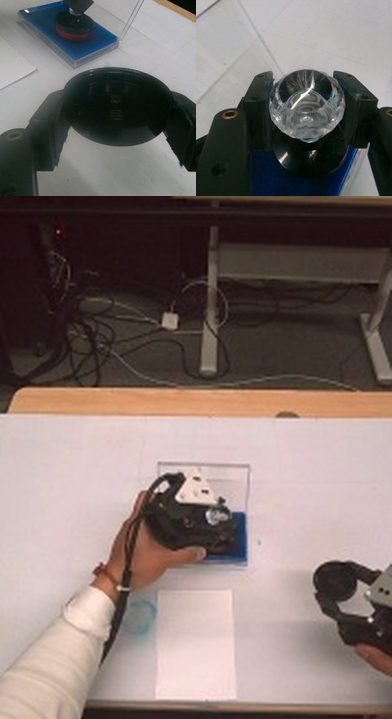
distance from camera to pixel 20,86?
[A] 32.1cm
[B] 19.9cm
B
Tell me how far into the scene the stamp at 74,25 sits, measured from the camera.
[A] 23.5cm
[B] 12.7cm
A
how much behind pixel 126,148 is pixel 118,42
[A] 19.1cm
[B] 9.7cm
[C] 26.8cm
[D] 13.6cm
B
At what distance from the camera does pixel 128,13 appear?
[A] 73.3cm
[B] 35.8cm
B
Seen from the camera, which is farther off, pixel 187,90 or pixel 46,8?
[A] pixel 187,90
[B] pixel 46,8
B
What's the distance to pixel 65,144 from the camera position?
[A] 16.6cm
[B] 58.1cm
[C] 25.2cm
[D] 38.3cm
A
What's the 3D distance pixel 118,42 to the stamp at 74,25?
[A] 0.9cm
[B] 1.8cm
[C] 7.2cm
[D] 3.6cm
C
